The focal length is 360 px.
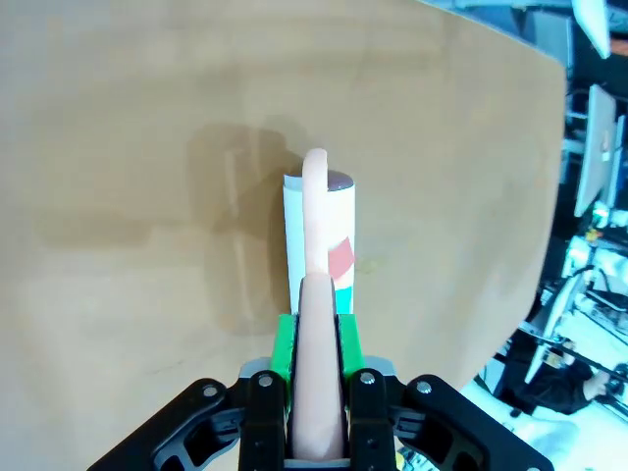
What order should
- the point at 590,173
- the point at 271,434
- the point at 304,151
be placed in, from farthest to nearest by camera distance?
the point at 590,173
the point at 304,151
the point at 271,434

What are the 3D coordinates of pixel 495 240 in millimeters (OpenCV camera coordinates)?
(250, -1, 447)

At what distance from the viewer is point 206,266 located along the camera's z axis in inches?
7.68

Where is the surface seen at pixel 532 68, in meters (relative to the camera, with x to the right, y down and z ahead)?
(0.315, -0.249, 0.400)

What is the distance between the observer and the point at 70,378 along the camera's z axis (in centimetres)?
15.8

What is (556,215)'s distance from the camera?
1.468 meters

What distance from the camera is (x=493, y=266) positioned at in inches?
18.53

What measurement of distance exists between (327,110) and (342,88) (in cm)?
2.0

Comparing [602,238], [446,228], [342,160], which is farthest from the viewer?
[602,238]

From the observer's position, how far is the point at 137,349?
181mm

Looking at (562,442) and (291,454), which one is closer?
(291,454)

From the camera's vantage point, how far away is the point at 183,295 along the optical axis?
0.625ft

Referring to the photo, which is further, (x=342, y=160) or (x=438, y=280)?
(x=438, y=280)

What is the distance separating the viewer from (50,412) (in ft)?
0.500

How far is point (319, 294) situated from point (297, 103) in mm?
115

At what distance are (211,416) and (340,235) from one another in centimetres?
12.0

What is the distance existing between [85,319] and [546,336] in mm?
1953

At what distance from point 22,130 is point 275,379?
15.0 centimetres

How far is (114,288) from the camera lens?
0.539ft

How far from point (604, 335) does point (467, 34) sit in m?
4.117

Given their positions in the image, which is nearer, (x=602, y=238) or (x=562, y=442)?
(x=562, y=442)

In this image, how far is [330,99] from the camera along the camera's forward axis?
0.211 meters

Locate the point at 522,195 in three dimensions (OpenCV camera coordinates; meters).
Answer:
(0.320, -0.070, 0.477)
